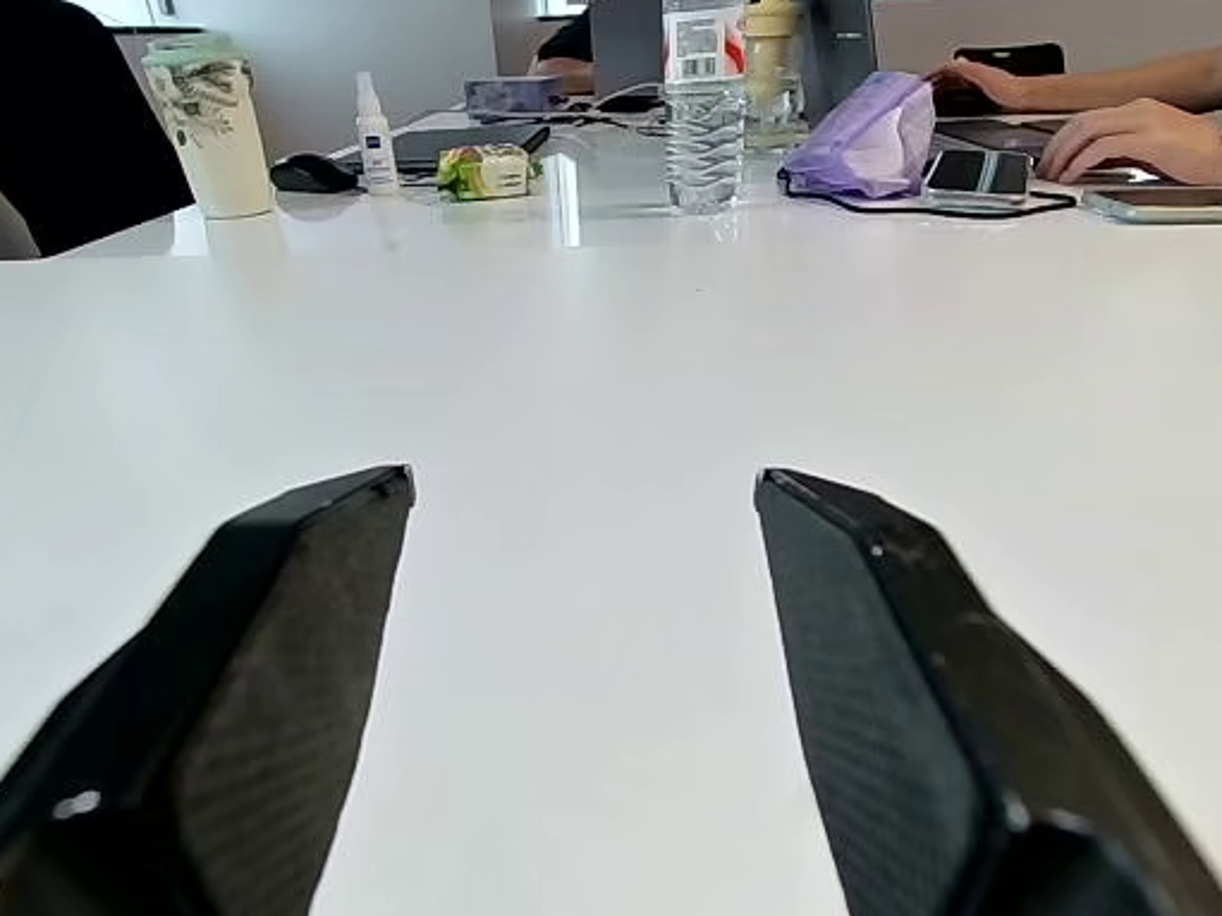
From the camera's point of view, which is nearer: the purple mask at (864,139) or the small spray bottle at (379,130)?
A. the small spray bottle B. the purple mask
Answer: B
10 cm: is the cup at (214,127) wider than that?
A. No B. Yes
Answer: A
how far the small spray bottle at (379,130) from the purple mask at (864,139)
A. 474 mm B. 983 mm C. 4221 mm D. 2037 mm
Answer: A
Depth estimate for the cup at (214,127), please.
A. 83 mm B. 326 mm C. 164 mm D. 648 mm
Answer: D
